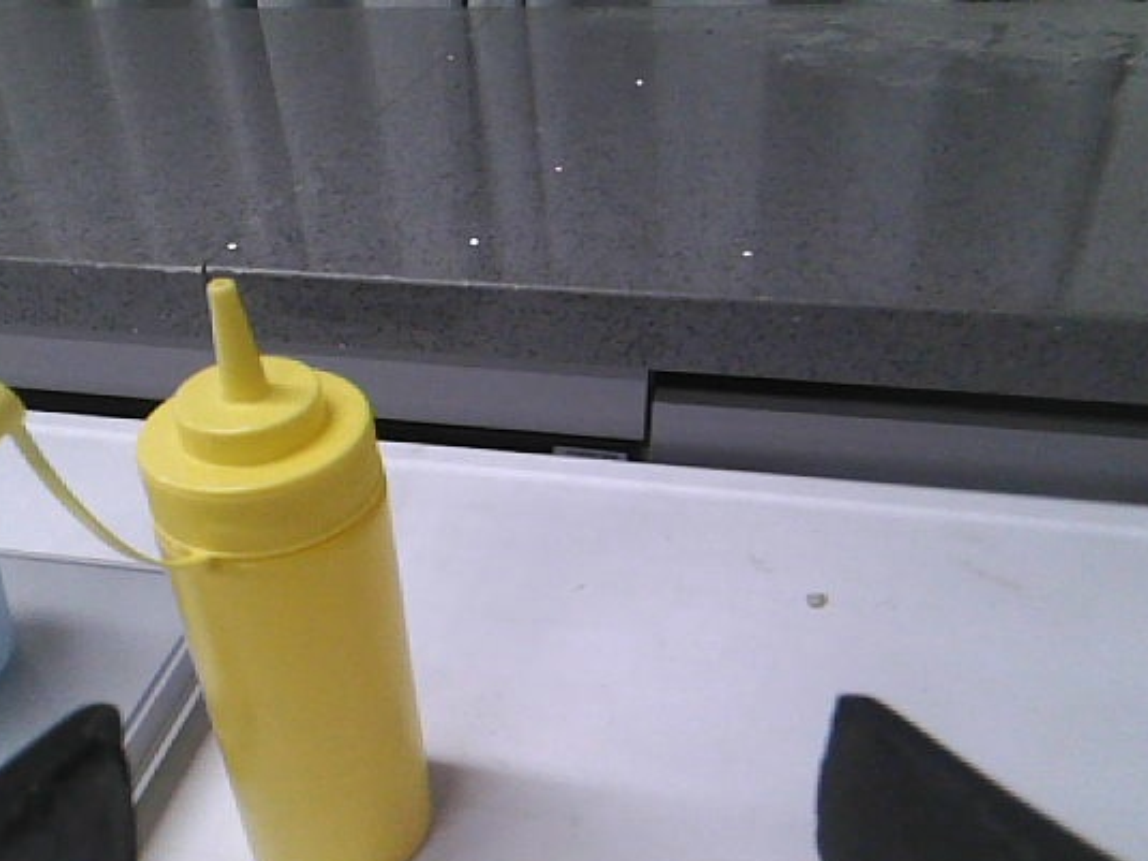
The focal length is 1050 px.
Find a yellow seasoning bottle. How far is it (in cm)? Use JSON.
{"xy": [262, 477], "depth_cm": 25.2}
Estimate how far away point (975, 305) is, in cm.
45.0
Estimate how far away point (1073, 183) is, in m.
0.559
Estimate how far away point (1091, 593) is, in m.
0.439
